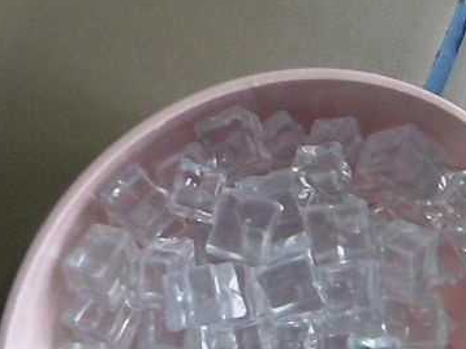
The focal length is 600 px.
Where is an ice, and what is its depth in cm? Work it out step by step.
Pixel: (94, 266)
Edges: (88, 296), (111, 227)
Apparent span = sqrt((111 - 88)**2 + (296 - 227)**2) = 73 px
True span ~ 2.8 cm
Distance from the camera = focal length * true span / apparent span = 600 * 2.8 / 73 = 23.0 cm
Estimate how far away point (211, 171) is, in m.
0.234
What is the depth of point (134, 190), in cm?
24.2
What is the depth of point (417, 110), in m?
0.211
